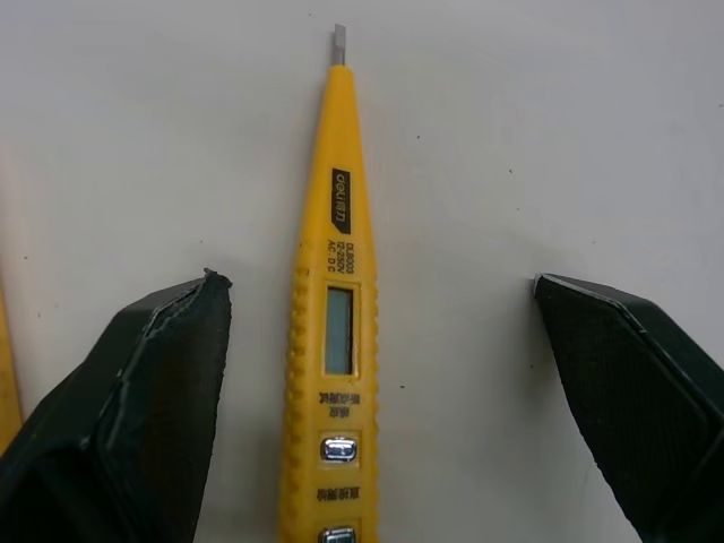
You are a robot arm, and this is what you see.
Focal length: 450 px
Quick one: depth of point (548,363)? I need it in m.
0.10
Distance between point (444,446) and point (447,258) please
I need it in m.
0.04
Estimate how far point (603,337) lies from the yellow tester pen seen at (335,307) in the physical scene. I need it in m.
0.05
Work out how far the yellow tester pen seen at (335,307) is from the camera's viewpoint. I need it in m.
0.09
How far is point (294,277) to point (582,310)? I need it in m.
0.05
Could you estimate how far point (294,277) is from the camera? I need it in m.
0.09
